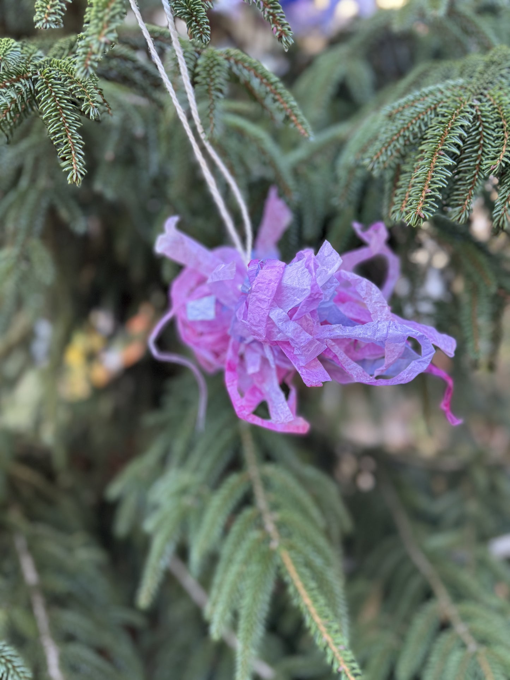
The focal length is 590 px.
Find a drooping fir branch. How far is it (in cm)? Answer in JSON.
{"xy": [61, 122], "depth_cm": 22.9}
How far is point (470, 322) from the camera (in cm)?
32.3
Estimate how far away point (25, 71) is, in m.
0.235
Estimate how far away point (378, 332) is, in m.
0.227
